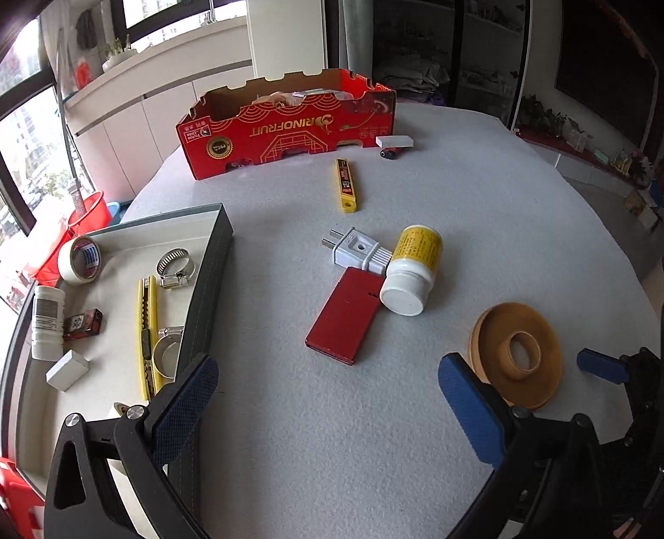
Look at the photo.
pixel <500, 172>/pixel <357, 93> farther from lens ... pixel <357, 93>
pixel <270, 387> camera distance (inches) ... 5.9
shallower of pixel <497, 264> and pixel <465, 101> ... pixel <497, 264>
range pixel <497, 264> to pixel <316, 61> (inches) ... 35.9
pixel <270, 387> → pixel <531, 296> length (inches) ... 8.8
